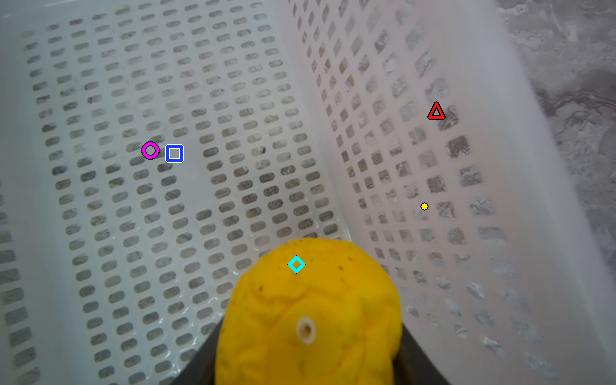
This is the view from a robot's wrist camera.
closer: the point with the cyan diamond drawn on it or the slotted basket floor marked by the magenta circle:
the point with the cyan diamond drawn on it
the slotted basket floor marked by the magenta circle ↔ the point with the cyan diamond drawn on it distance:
141 millimeters
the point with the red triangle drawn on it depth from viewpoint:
81 millimeters
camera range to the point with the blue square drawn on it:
150 millimeters
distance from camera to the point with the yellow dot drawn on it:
98 millimeters
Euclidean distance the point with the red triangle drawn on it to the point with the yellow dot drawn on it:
39 millimeters
